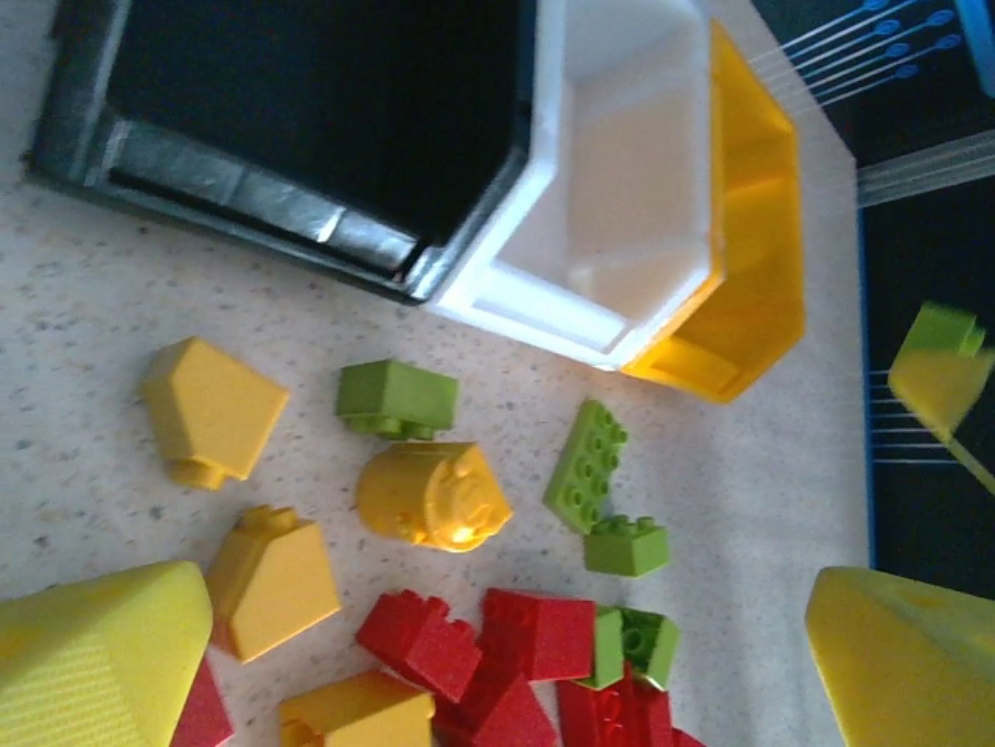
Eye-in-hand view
### Which object is more distant from the gripper's fingertips, the green lego located at 588,459 or the yellow bin located at 734,333?
the yellow bin

### Across the image, toward the yellow brick located at 367,708, which way does the yellow bin located at 734,333 need to go? Left or right?
left

### Determine whether the white bin located at 593,252 lies to the left or right of the gripper fingers in image coordinates.
right

### To reach the green lego located at 588,459, which is stationary, would the yellow brick located at 367,708 move closer to the camera or farther from the camera?
farther

